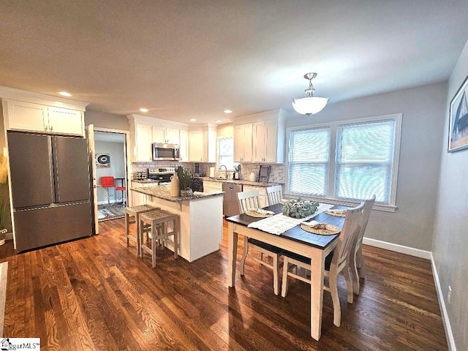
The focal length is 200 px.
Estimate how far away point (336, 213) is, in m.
2.44
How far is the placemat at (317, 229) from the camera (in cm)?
186.1
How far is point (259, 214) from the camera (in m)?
2.35
